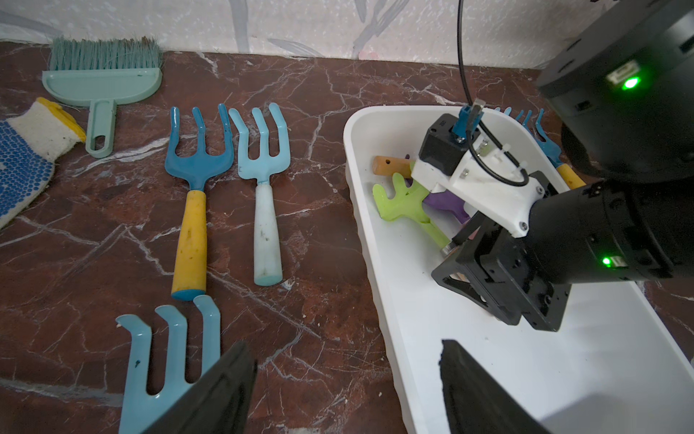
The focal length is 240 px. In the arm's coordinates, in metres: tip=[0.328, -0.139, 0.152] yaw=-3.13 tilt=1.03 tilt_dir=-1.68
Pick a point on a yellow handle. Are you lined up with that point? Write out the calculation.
Yellow handle: at (191, 254)
Spot straight below the gripper: (316, 364)
Gap right in the image ≈ -0.117 m
Gap up in the image ≈ 0.078 m
Image right, in the arm's axes = (cos(yaw), sin(yaw)) = (cos(-3.13), sin(-3.13)) = (-1.000, -0.012)
Image up, in the arm's axes = (-sin(yaw), cos(yaw)) = (0.012, -1.000)
Move = gap right × image right + gap up × image up = -0.117 × (-1.000, -0.012) + 0.078 × (0.012, -1.000) = (0.118, -0.077) m
New position = tip + move = (0.328, -0.139) + (0.118, -0.077) = (0.446, -0.216) m
Length of the move = √(0.118² + (-0.077)²) = 0.141 m
Lined up (within 0.02 m)? 0.141 ≥ 0.02, so no
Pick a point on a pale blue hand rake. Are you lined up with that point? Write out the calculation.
Pale blue hand rake: at (258, 167)
Spot straight below the gripper: (316, 364)
Gap right in the image ≈ -0.079 m
Gap up in the image ≈ 0.188 m
Image right, in the arm's axes = (cos(yaw), sin(yaw)) = (cos(-3.13), sin(-3.13)) = (-1.000, -0.012)
Image up, in the arm's axes = (-sin(yaw), cos(yaw)) = (0.012, -1.000)
Move = gap right × image right + gap up × image up = -0.079 × (-1.000, -0.012) + 0.188 × (0.012, -1.000) = (0.081, -0.187) m
New position = tip + move = (0.328, -0.139) + (0.081, -0.187) = (0.409, -0.326) m
Length of the move = √(0.081² + (-0.187)²) = 0.204 m
Lined up (within 0.02 m)? 0.204 ≥ 0.02, so no
